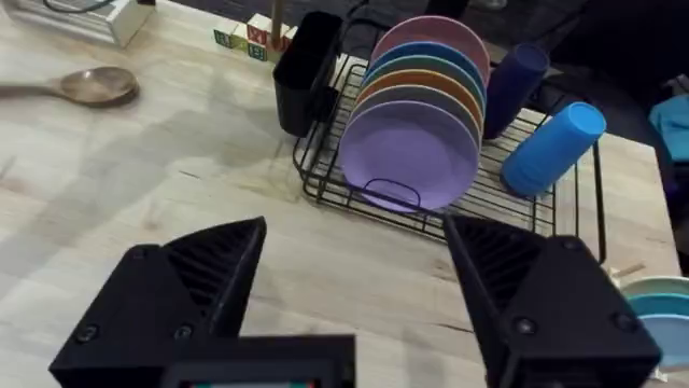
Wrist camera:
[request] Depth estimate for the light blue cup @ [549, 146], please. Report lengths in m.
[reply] 0.516 m
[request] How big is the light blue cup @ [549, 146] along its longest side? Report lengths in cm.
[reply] 15.8 cm
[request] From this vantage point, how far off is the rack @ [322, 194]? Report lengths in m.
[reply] 0.551 m
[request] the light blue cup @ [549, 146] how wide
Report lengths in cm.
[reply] 6.8 cm
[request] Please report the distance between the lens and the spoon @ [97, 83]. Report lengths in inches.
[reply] 22.7 in
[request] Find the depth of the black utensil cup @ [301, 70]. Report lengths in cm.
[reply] 55.5 cm
